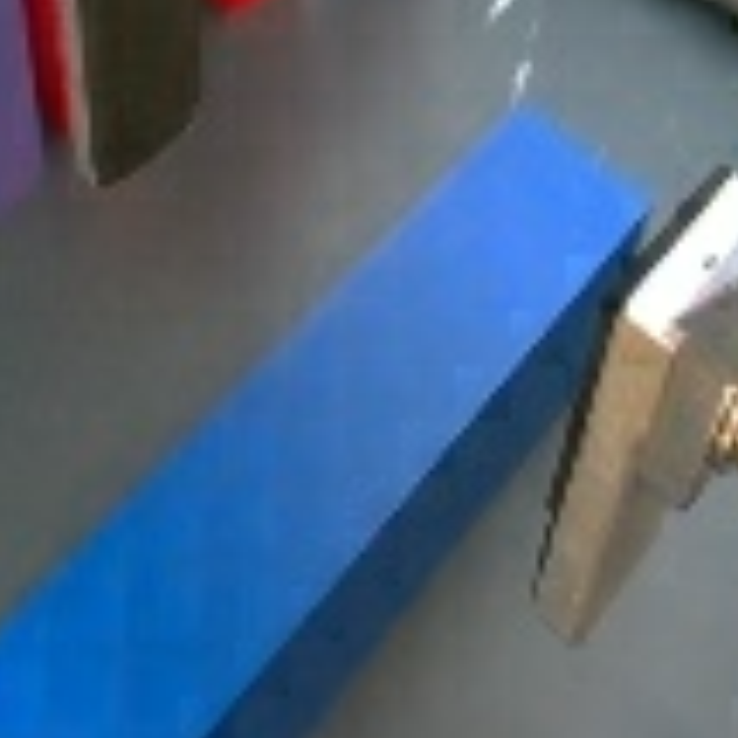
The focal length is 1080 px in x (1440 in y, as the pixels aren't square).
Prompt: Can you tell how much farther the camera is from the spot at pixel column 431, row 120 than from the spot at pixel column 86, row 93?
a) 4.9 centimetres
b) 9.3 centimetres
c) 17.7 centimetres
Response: c

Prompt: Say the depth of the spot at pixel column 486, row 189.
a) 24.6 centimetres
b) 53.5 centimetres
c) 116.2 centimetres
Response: a

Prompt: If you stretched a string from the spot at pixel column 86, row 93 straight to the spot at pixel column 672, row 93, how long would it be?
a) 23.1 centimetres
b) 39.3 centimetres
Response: a

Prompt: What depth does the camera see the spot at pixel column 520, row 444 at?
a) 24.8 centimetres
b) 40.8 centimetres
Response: a

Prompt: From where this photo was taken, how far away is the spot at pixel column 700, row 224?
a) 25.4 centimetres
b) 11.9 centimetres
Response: b

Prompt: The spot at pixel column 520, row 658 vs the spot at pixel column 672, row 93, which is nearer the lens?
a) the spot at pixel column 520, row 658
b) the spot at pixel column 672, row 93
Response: a

